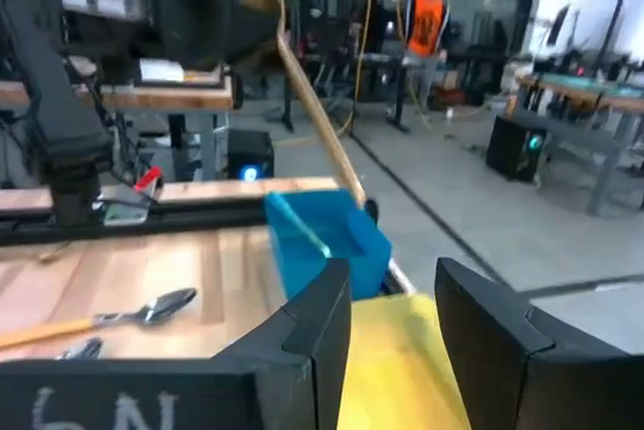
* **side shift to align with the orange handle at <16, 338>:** 34 cm to the left.
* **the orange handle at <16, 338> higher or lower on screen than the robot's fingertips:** Lower.
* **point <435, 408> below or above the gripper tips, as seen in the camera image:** Below.
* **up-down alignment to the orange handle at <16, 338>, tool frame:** 18 cm down.
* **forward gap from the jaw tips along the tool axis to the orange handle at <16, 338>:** 20 cm.
